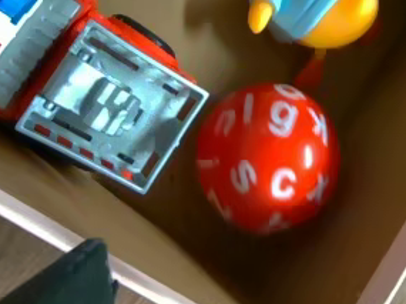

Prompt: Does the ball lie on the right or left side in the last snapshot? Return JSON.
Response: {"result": "right"}

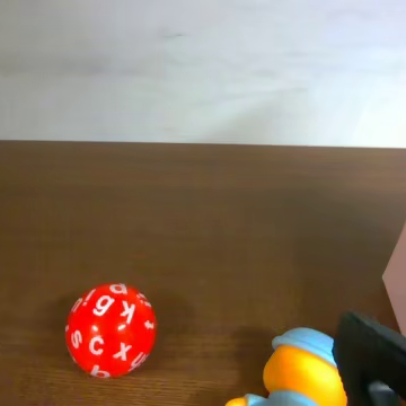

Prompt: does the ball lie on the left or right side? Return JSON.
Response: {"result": "left"}

